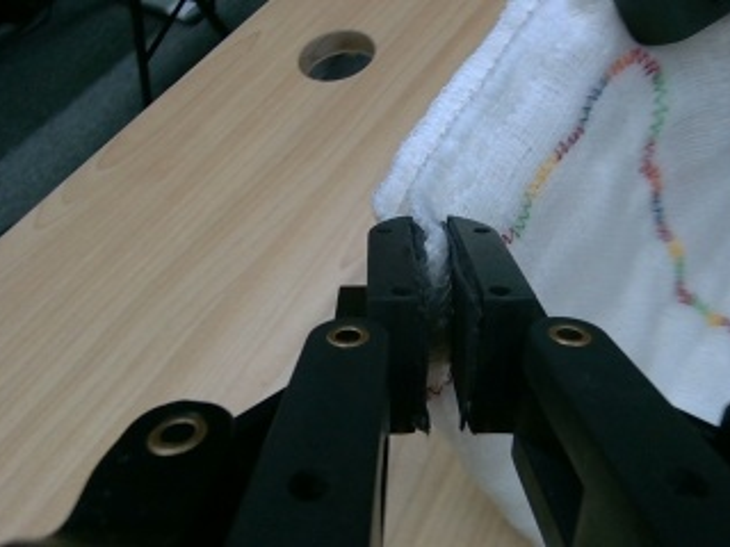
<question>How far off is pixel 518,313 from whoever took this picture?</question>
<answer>75 mm.</answer>
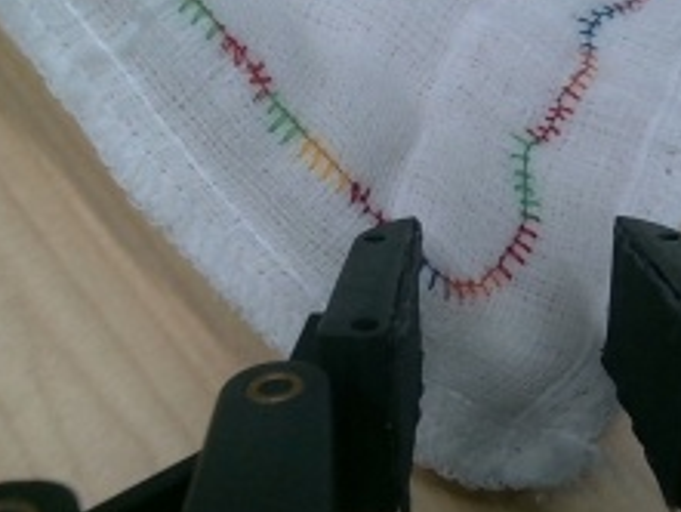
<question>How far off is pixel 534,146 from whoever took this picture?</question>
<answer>103 mm.</answer>
